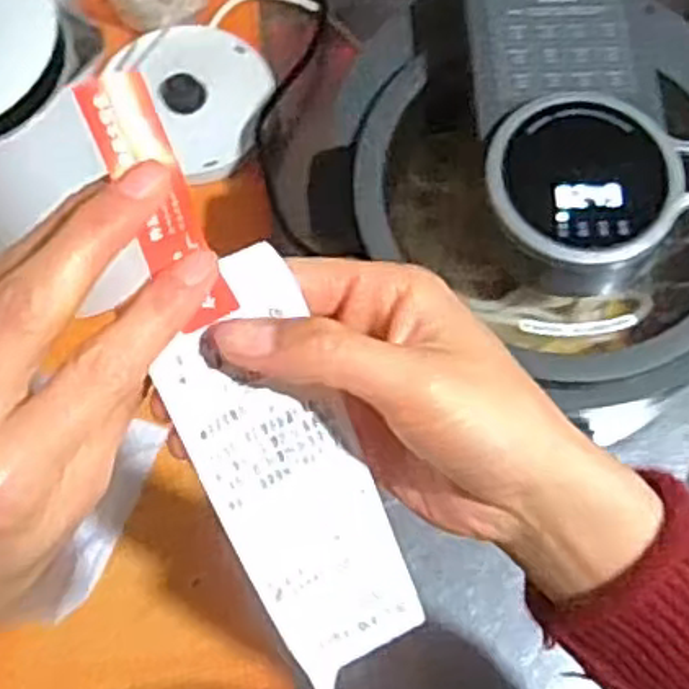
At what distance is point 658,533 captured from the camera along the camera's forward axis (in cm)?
31.4

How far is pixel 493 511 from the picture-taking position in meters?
0.307

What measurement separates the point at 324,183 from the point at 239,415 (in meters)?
0.346

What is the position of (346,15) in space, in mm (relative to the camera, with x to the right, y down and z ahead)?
(4, -314, 885)

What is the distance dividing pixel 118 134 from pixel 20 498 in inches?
4.17

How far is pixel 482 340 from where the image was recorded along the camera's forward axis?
30.0 centimetres

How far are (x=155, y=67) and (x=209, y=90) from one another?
0.048 m

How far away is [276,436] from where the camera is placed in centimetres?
30.6

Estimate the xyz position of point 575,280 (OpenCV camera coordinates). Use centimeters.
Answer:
(15.4, -4.3, 59.9)

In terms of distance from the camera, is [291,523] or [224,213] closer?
[291,523]

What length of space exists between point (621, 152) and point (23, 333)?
415 millimetres

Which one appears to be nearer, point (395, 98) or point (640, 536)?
point (640, 536)

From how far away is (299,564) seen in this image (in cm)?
32.1

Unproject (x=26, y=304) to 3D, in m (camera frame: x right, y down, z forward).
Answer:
(-0.083, -0.010, 0.249)

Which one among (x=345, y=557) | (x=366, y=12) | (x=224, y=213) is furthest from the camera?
(x=366, y=12)

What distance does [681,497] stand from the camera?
12.71 inches

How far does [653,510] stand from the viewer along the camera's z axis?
317mm

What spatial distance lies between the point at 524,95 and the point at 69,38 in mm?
286

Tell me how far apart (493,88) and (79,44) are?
0.851 feet

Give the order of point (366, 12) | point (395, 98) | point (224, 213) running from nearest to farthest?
1. point (395, 98)
2. point (224, 213)
3. point (366, 12)

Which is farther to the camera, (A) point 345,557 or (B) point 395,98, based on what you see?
(B) point 395,98

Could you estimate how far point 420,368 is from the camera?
0.275 metres

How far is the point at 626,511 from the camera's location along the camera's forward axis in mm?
311
